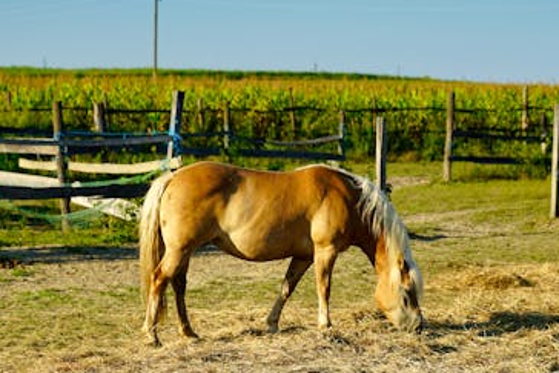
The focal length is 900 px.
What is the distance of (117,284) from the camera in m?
9.60

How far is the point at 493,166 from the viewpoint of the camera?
72.8ft

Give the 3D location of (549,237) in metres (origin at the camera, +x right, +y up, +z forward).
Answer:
(3.94, -0.74, 13.15)

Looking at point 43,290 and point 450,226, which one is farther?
point 450,226

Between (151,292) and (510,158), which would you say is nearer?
(151,292)

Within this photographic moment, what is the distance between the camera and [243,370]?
6.25 metres

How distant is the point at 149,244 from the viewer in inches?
280

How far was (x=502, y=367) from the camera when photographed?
6368 mm

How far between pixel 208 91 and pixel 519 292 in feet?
79.2

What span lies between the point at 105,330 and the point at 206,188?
157 centimetres

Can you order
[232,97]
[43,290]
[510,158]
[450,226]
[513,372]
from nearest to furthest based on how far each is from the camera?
[513,372] < [43,290] < [450,226] < [510,158] < [232,97]

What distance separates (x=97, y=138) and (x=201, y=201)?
733 cm

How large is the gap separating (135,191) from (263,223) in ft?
19.4

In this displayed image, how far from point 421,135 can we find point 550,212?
39.2 feet

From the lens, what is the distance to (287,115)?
28326mm

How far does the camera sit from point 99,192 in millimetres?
12383

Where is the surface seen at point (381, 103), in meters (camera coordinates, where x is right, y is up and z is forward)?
(3.35, 2.71, 29.74)

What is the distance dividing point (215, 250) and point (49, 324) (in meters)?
4.48

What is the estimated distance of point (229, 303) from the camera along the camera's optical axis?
28.7 feet

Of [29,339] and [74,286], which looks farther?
[74,286]

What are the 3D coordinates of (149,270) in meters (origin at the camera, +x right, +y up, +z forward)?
(-1.03, -0.67, 7.14)

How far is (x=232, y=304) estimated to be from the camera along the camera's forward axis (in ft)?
28.4

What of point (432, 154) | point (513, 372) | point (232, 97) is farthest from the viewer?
point (232, 97)
